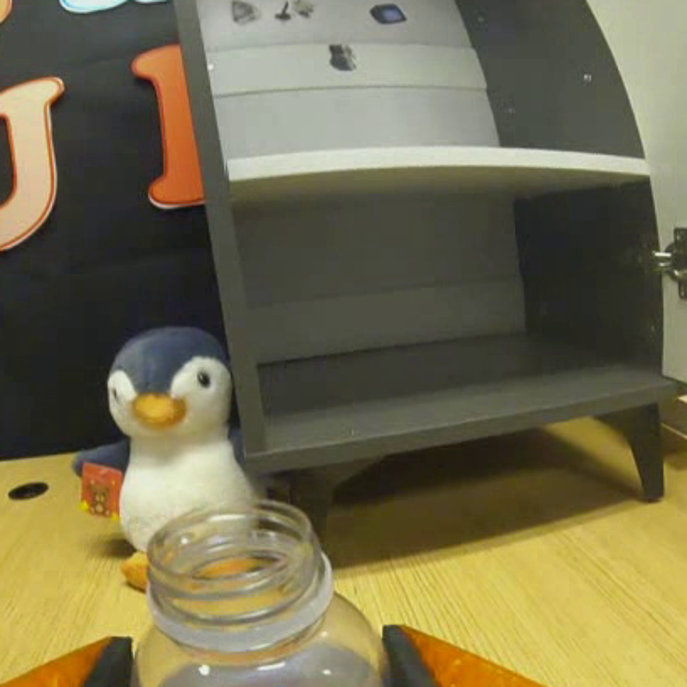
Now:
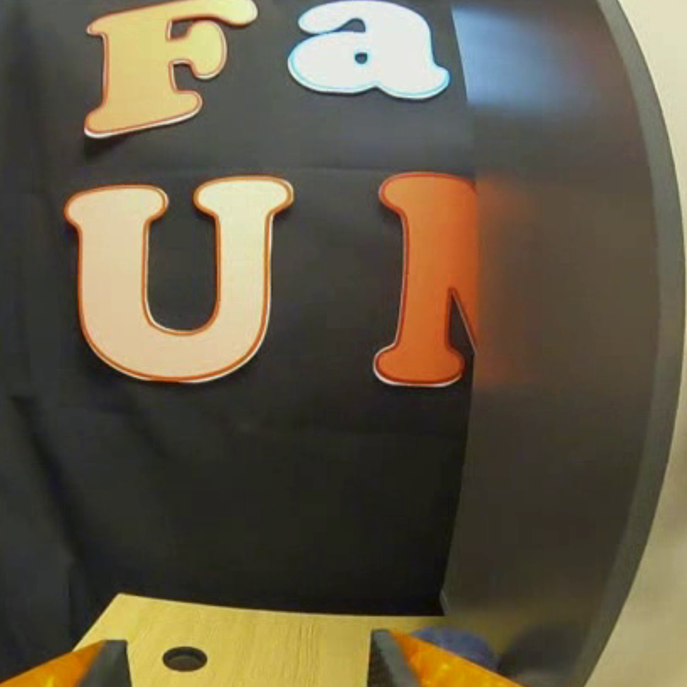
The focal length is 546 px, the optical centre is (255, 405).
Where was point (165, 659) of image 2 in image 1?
[11, 494]
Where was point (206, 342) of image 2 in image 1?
[11, 212]
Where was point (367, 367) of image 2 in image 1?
[145, 199]
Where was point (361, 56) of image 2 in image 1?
out of view
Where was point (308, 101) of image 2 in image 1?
[78, 21]
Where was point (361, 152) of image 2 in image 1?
[120, 46]
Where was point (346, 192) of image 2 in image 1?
[108, 75]
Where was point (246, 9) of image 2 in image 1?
out of view
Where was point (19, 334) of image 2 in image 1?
out of view
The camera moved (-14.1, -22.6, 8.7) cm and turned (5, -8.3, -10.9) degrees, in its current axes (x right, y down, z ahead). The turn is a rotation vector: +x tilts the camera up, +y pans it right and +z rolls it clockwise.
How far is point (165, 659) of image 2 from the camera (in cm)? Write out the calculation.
Same point in image 1: (11, 494)
Lens distortion: too large to triangulate
Depth ≈ 62.9 cm
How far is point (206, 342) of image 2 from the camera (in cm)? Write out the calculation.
Same point in image 1: (11, 212)
Lens distortion: too large to triangulate
Depth ≈ 72.4 cm
